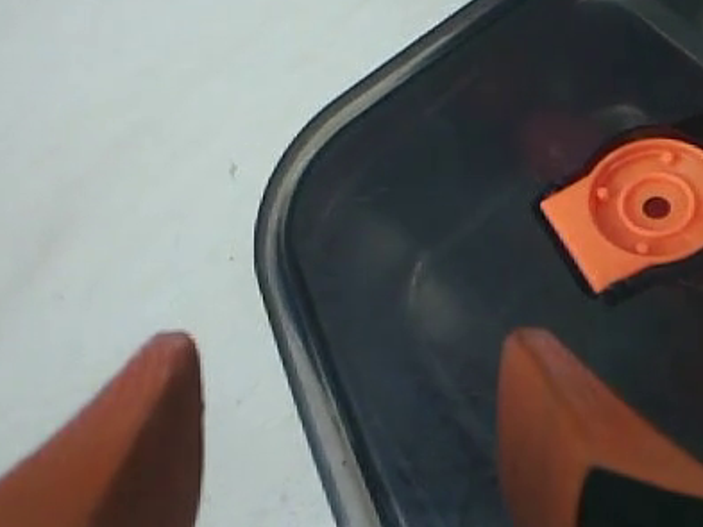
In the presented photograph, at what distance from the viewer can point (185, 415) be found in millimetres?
110

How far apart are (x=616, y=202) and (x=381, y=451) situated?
0.270 ft

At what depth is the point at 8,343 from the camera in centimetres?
38.6

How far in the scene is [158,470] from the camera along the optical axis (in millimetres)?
99

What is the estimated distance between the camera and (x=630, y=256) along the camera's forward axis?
19.9 centimetres

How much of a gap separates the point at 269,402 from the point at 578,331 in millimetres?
110

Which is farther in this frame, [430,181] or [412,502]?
[430,181]

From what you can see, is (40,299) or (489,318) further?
(40,299)

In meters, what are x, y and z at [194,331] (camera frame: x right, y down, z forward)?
(-0.060, 0.026, 0.341)

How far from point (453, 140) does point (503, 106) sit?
0.018m

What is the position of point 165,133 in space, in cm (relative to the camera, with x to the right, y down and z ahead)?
(-8.3, -5.8, 38.8)

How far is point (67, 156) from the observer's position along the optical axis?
41.3cm

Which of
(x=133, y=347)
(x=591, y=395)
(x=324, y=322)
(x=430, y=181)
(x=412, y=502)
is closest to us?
(x=591, y=395)

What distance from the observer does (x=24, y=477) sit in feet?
0.274

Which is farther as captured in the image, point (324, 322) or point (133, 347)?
point (133, 347)

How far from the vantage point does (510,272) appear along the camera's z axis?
288 mm

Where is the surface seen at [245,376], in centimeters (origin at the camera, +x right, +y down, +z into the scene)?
(-3.8, 4.0, 32.3)

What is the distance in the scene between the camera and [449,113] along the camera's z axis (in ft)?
0.852

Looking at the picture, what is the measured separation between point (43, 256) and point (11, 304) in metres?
0.025

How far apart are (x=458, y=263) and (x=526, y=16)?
89 mm

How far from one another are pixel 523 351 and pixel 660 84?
7.29 inches

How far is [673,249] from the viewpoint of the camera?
196mm

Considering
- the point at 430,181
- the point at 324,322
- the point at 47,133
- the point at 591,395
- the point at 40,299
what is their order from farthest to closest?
the point at 47,133
the point at 40,299
the point at 430,181
the point at 324,322
the point at 591,395
